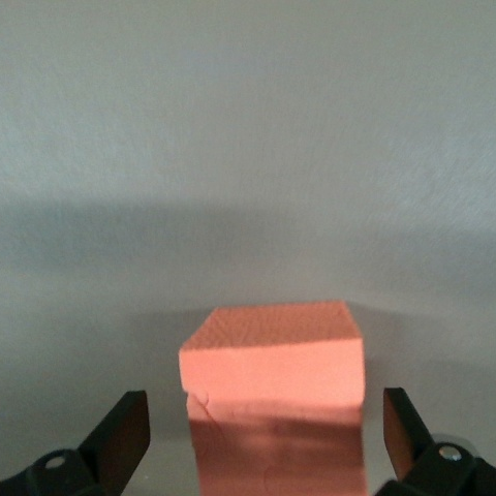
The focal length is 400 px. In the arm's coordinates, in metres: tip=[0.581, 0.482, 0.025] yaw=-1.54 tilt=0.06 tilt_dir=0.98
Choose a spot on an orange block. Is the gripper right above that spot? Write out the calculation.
Orange block: at (273, 357)
Going straight down, the gripper lands at: (266, 395)
Error right in the image ~ 0.006 m
Error up in the image ~ 0.028 m
Image right, in the arm's axes = (cos(yaw), sin(yaw)) = (cos(-1.54), sin(-1.54)) = (0.031, -1.000)
Image up, in the arm's axes = (-sin(yaw), cos(yaw)) = (1.000, 0.031)
Move = error right * image right + error up * image up = 0.006 * (0.031, -1.000) + 0.028 * (1.000, 0.031) = (0.028, -0.005) m
Goal = tip + move = (0.581, 0.482) + (0.028, -0.005) = (0.609, 0.477) m
Distance to move = sqrt(0.028**2 + (-0.005)**2) = 0.028 m
Lined up (within 0.02 m)? 0.028 >= 0.02, so no
